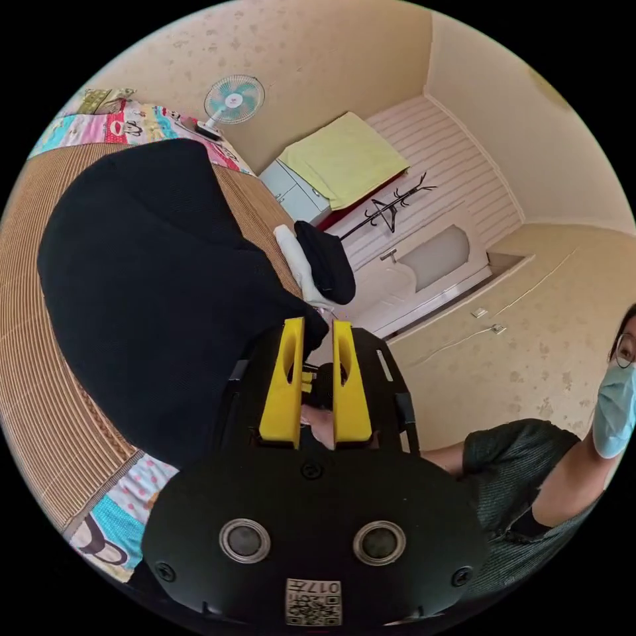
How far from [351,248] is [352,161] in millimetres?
1051

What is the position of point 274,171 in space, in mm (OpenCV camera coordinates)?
(-557, -1832, 1773)

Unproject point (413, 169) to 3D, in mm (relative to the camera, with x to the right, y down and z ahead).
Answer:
(1084, -1821, 1585)

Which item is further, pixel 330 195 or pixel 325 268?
pixel 330 195

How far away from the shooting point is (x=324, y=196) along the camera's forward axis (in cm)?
176.6

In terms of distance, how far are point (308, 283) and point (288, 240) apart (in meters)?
0.235

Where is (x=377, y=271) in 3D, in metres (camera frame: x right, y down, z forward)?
(0.721, -0.661, 2.252)

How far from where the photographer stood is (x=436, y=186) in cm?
158.4

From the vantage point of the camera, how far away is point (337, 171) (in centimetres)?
166.6

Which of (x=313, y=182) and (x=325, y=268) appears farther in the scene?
(x=313, y=182)

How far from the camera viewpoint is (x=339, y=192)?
1.752m

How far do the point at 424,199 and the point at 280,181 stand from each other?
1707 millimetres

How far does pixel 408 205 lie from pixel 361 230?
662 millimetres

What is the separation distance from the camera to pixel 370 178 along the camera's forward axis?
1.642m

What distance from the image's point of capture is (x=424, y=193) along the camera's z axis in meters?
1.671

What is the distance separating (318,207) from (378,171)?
0.796 metres

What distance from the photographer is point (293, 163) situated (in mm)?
1673

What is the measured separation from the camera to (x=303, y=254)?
0.812 meters

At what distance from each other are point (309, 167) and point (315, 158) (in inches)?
5.70

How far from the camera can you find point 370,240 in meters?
2.117

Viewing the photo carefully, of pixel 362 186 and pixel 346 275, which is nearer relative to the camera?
pixel 346 275
